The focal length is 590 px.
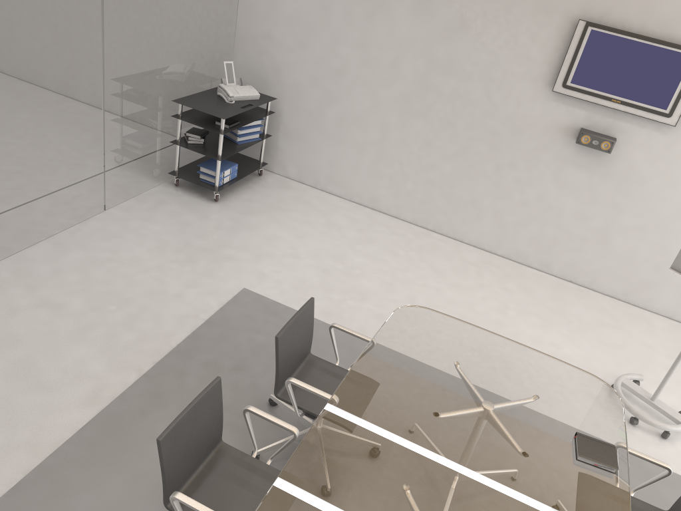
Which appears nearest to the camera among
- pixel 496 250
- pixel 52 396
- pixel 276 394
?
pixel 276 394

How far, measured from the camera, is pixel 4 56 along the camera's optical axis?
3709 mm

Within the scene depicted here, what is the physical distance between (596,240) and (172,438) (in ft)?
14.6

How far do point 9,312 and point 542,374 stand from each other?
3.33m

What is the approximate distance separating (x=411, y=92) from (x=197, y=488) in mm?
4168

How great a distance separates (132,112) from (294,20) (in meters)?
1.86

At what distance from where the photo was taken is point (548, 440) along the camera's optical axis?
9.11 feet

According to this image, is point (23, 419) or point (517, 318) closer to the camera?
point (23, 419)

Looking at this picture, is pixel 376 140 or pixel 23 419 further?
pixel 376 140

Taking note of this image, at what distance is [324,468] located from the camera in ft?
7.84

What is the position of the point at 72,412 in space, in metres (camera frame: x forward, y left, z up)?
(3.27, 1.48, -0.87)

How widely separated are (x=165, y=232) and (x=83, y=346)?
1548 mm

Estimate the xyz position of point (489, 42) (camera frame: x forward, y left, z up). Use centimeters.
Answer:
(513, -130, 185)

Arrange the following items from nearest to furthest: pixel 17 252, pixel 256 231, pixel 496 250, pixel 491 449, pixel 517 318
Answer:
1. pixel 491 449
2. pixel 17 252
3. pixel 517 318
4. pixel 256 231
5. pixel 496 250

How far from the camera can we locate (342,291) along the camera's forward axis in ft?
15.8

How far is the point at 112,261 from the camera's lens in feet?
14.9

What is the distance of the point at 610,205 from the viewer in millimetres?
5286

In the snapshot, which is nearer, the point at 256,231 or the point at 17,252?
the point at 17,252

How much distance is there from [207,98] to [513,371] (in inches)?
153

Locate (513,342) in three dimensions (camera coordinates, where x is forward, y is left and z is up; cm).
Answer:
(340, -99, -50)

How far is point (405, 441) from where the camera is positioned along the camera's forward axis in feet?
8.51

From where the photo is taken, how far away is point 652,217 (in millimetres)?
5187

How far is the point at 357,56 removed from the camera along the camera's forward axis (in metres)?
5.64
